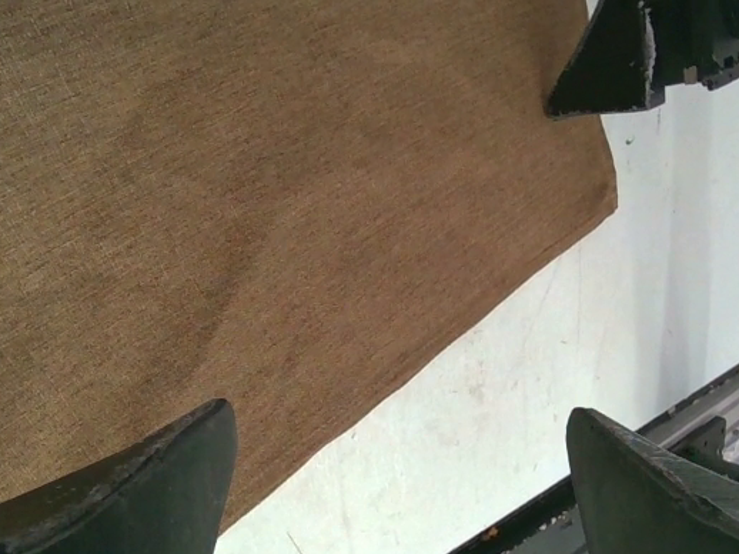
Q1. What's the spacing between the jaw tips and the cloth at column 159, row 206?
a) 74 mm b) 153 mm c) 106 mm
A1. b

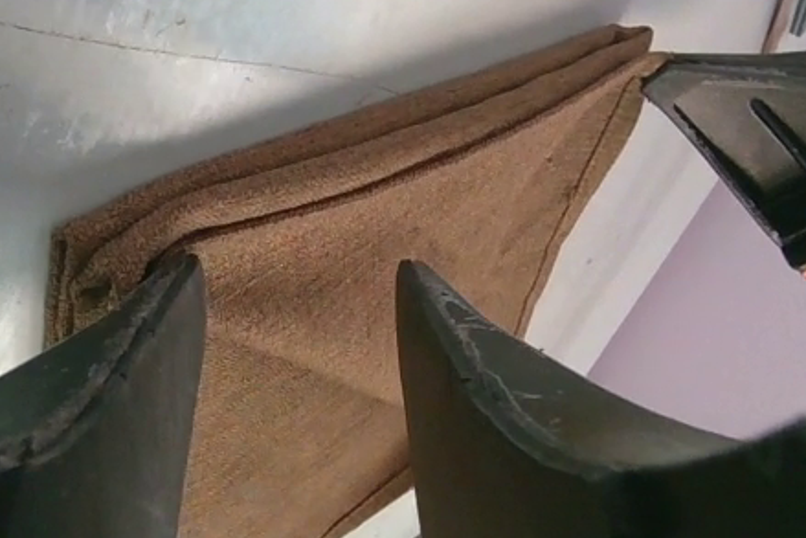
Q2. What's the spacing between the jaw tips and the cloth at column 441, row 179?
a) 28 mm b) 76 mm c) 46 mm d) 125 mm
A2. b

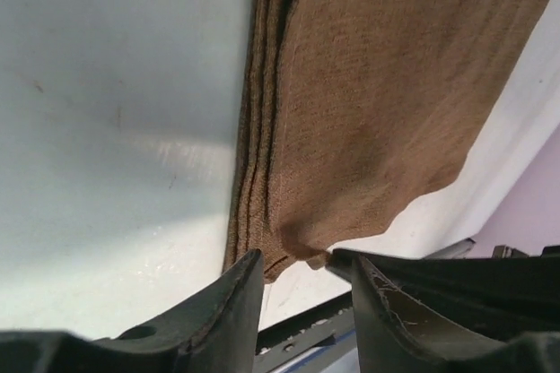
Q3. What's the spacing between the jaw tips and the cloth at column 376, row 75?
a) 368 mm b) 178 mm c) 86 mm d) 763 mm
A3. c

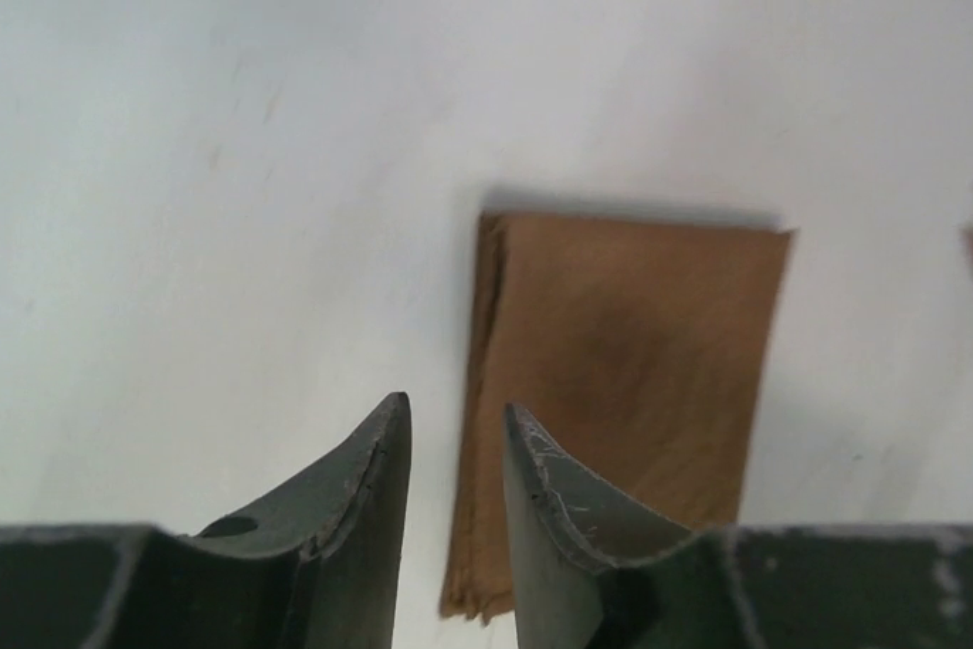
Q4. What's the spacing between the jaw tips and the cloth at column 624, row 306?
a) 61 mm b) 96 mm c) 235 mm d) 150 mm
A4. c

